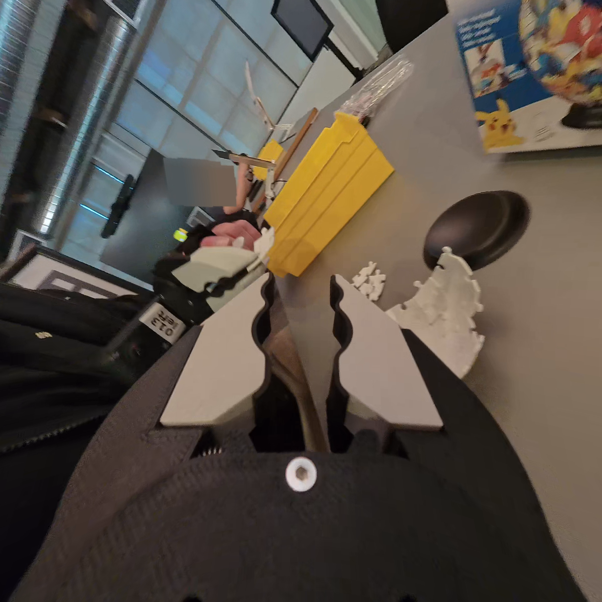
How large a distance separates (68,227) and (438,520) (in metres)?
5.949

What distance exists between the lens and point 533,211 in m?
0.203

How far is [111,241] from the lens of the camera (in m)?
3.406

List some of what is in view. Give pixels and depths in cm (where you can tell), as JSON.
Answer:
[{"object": "table", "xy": [544, 401], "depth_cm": 14.6}, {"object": "puzzle box", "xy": [527, 75], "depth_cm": 18.2}, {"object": "black round stand", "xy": [478, 228], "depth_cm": 22.1}, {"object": "clear plastic bag", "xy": [381, 84]}, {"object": "yellow bin", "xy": [325, 202], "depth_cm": 43.7}]

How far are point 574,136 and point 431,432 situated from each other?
254 millimetres

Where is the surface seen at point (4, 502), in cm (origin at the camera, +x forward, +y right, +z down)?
(17.7, -20.8, 14.2)

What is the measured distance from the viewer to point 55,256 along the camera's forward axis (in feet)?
2.177

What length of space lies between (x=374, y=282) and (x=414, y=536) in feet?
0.968

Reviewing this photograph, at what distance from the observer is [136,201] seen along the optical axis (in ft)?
10.624

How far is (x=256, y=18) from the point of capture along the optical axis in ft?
12.527

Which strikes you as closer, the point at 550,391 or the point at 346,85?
the point at 550,391

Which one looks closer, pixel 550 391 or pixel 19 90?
pixel 550 391

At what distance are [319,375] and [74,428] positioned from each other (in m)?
0.250

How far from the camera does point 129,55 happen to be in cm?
333.2

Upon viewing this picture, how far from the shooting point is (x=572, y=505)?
120mm

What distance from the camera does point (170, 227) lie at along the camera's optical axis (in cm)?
338.9

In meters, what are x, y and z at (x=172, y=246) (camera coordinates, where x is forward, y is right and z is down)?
(3.477, -1.763, -0.745)

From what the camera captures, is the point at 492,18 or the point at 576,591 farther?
the point at 492,18
